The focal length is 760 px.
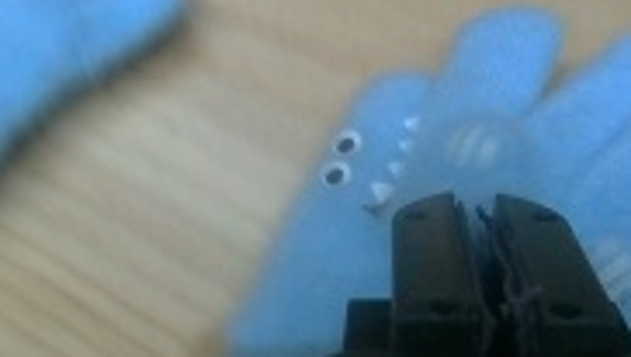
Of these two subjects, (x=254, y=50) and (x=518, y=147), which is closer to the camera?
(x=518, y=147)

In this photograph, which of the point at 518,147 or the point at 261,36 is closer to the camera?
the point at 518,147

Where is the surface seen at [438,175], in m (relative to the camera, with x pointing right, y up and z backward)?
(0.022, 0.001, -0.133)

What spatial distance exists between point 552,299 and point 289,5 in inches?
4.50

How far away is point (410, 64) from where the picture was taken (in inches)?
6.50

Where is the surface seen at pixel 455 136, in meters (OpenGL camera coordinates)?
(0.026, 0.008, -0.139)

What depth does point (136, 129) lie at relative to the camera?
160 millimetres

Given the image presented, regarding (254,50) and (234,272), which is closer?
(234,272)

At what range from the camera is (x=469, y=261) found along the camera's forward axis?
87mm

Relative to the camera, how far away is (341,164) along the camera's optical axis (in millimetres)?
143

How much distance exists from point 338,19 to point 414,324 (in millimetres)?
108

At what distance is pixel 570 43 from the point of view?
0.17 metres

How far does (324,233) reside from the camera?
13.0 cm

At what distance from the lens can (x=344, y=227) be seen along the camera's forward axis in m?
0.13

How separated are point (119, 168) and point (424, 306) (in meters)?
0.09

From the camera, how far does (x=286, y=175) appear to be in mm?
152

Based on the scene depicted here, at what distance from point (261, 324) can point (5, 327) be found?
5.1 centimetres

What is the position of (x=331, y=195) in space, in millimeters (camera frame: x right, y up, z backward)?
(3, -3, -137)

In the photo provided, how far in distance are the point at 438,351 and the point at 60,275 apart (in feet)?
0.30

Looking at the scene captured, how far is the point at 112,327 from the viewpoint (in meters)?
0.14

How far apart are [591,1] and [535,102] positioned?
0.130 ft
